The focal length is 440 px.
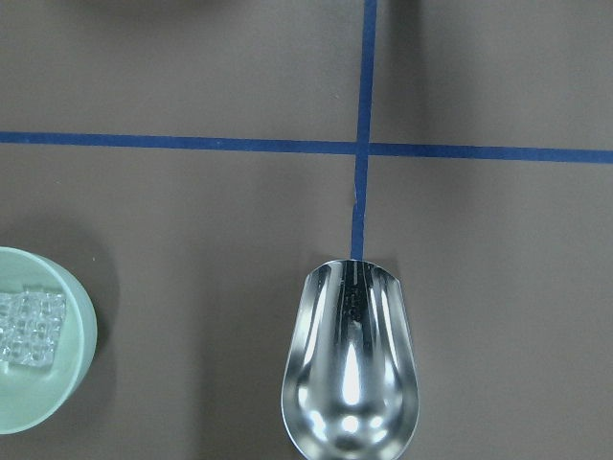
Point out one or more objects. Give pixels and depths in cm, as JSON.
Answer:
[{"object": "shiny metal scoop", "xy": [351, 368], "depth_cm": 32.5}]

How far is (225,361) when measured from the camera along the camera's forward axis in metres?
0.36

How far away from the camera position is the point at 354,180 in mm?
357

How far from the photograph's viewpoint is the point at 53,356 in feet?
1.20

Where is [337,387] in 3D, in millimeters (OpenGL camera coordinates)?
(22, -116, -323)

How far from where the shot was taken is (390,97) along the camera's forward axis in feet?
1.17

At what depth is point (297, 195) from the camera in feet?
1.19

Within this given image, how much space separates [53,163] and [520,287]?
0.40 meters

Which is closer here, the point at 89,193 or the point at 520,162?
the point at 520,162

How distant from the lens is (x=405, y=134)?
0.35 metres

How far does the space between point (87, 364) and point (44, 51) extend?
270 mm

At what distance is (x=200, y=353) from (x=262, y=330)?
2.19 inches

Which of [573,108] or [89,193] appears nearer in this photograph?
[573,108]

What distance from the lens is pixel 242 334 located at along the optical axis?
36.3cm

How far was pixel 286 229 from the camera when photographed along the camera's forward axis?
36.1cm

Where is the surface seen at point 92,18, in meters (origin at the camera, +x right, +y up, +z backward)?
(-0.186, 0.181, -0.381)

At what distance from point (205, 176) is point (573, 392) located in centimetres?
33.5
